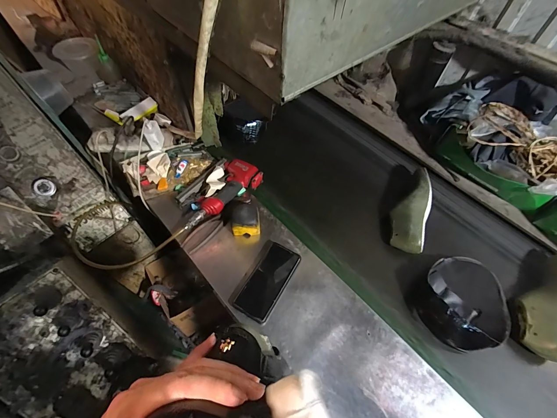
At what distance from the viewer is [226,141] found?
2.753 feet

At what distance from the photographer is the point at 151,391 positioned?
188mm

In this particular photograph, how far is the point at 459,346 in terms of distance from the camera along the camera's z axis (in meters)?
0.56

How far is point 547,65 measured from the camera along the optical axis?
2.119 feet

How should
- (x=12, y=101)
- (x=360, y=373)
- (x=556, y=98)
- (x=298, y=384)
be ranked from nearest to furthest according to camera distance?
(x=298, y=384)
(x=360, y=373)
(x=556, y=98)
(x=12, y=101)

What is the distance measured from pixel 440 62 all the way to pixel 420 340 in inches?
28.99

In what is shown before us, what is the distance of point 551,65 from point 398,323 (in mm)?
689

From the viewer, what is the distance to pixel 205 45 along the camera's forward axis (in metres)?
0.39

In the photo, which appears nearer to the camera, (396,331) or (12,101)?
(396,331)

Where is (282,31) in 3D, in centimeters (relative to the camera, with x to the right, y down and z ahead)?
(0.5, -20.0, 31.4)

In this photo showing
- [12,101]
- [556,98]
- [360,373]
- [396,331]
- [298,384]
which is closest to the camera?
[298,384]

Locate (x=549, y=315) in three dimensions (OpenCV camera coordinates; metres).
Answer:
(0.567, 0.222, 0.581)

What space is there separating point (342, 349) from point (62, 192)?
874mm

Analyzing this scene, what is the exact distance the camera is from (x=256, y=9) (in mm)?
327

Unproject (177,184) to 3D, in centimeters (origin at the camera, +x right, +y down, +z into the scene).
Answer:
(-26.4, -6.4, 72.9)

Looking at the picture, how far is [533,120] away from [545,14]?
0.23 m

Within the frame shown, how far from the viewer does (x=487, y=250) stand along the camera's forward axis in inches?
28.72

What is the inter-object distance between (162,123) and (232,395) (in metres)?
0.81

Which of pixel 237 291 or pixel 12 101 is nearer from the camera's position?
pixel 237 291

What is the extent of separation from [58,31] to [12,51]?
588 mm

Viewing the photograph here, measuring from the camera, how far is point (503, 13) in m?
0.68

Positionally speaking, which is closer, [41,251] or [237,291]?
[237,291]

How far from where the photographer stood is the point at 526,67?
67.5 cm
